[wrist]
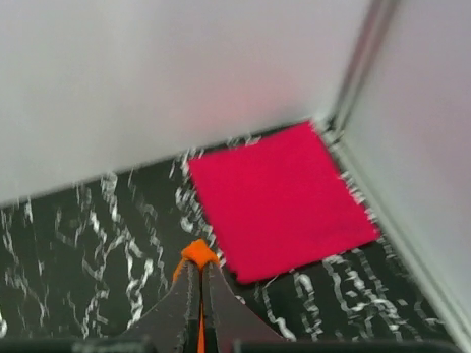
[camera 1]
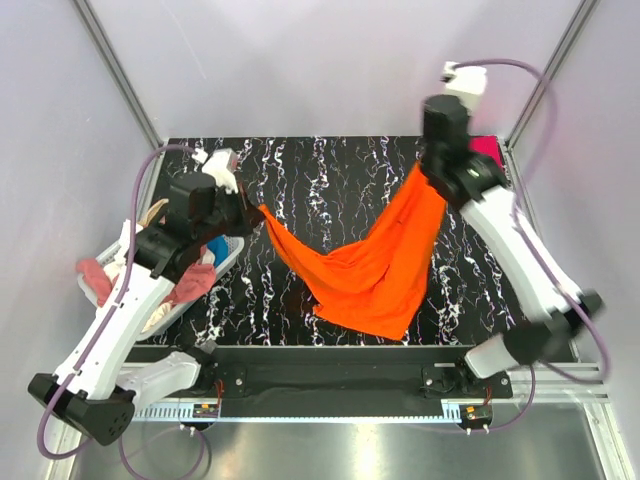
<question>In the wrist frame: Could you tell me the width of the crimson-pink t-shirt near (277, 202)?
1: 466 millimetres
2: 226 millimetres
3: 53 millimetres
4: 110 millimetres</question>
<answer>2</answer>
